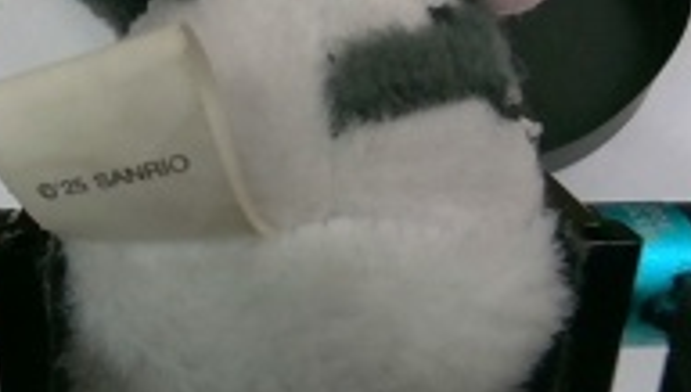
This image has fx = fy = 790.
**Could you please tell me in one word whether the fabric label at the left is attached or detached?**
Attached

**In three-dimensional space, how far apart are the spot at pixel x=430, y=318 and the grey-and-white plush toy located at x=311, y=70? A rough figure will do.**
Looks like 26 mm.

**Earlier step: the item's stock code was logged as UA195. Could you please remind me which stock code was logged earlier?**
The stock code logged earlier was UA195.

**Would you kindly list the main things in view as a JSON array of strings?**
["grey-and-white plush toy", "cream fabric label", "dark round object", "black gripper parts", "shiny teal object"]

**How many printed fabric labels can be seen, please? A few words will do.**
One printed label

